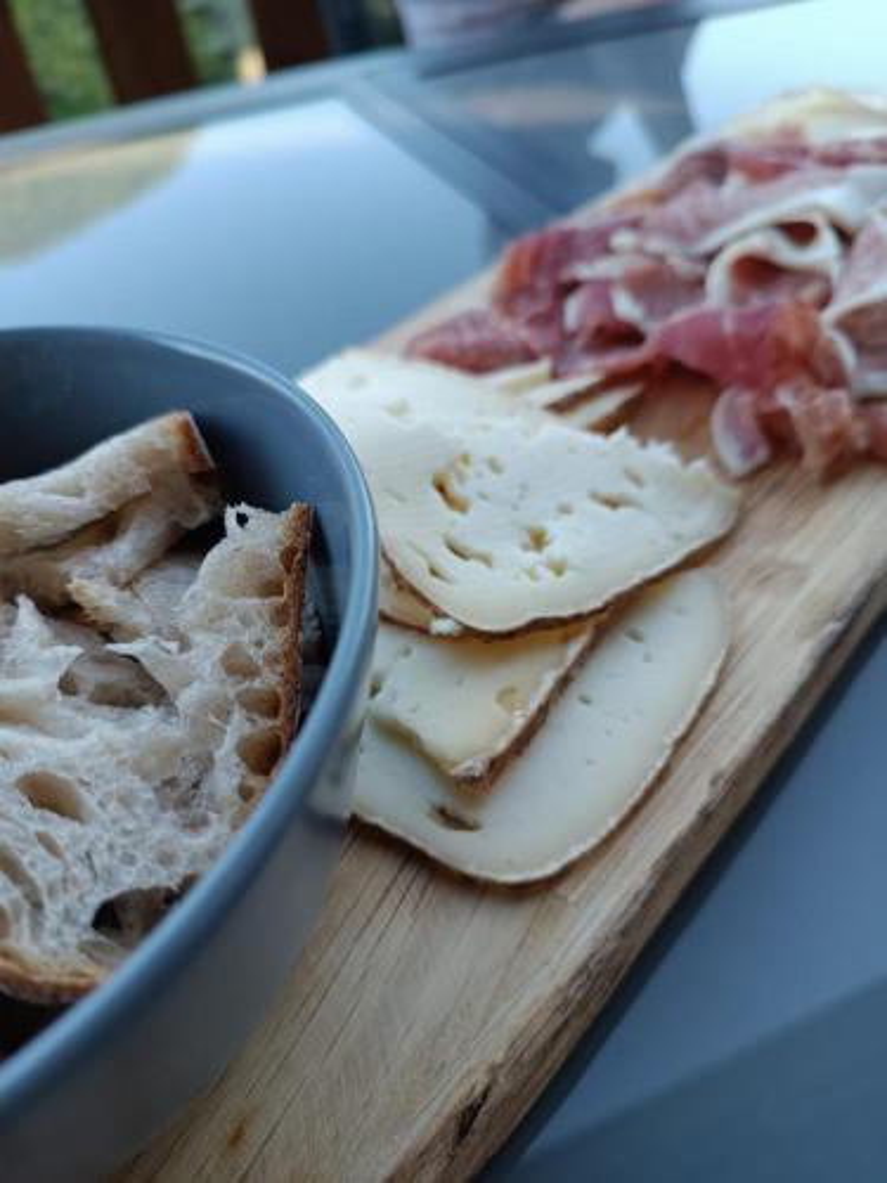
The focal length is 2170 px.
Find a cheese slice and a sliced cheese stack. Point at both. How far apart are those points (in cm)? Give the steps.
Cheese slice: pixel (564, 751), depth ≈ 42.3 cm
Sliced cheese stack: pixel (523, 611), depth ≈ 43.5 cm
Offset in the image plane ≈ 2.8 cm
Depth offset = 43.5 - 42.3 = 1.2 cm
Straight-line distance = √(offset in the image plane² + depth offset²) = √(2.8² + 1.2²) = 3.0 cm
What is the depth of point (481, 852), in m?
0.409
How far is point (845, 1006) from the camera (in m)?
0.385
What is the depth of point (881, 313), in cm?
50.9
